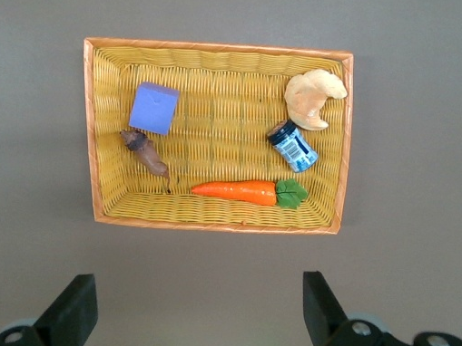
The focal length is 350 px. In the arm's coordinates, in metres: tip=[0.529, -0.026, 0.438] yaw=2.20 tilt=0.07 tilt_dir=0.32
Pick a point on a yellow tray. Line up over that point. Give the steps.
Yellow tray: at (231, 85)
Going straight down, the gripper lands at: (220, 138)
Error right in the image ≈ 0.019 m
Error up in the image ≈ 0.086 m
Image right, in the arm's axes = (cos(yaw), sin(yaw)) = (cos(2.20), sin(2.20)) = (-0.589, 0.808)
Image up, in the arm's axes = (-sin(yaw), cos(yaw)) = (-0.808, -0.589)
Move = error right * image right + error up * image up = 0.019 * (-0.589, 0.808) + 0.086 * (-0.808, -0.589) = (-0.081, -0.035) m
New position = tip + move = (0.529, -0.026) + (-0.081, -0.035) = (0.448, -0.061) m
Distance to move = sqrt((-0.081)^2 + (-0.035)^2) = 0.088 m
Lined up already (within 0.02 m)? 0.088 >= 0.02, so no
